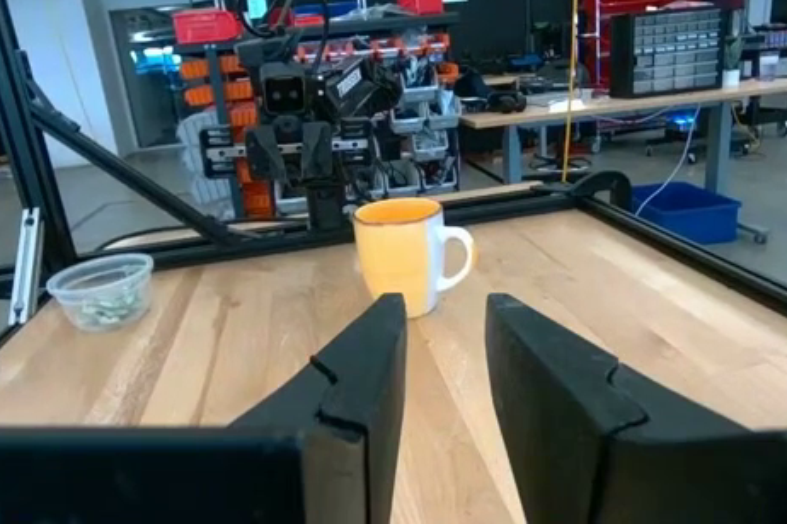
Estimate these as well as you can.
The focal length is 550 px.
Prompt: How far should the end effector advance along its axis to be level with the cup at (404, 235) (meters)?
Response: 0.364 m.

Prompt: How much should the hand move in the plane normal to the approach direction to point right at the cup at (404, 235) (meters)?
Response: 0.001 m right, then 0.130 m down.

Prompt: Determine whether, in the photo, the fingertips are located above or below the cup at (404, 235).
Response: Below.

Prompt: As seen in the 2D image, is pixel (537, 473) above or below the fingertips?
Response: Below.

